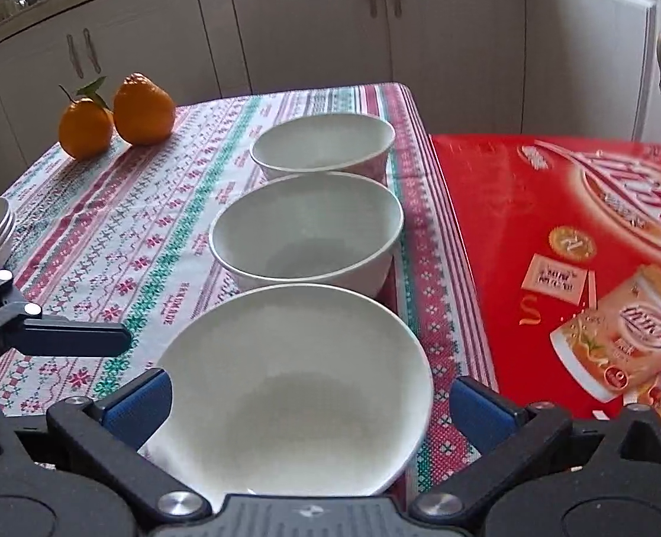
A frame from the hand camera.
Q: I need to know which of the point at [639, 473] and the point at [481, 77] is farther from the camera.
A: point at [481, 77]
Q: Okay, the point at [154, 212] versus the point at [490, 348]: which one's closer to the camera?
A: point at [490, 348]
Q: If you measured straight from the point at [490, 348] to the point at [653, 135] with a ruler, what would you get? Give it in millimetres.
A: 587
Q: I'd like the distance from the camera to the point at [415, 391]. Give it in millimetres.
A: 141
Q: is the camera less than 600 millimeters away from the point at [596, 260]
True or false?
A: true
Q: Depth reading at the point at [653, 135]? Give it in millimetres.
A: 545
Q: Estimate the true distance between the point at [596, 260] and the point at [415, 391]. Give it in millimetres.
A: 227
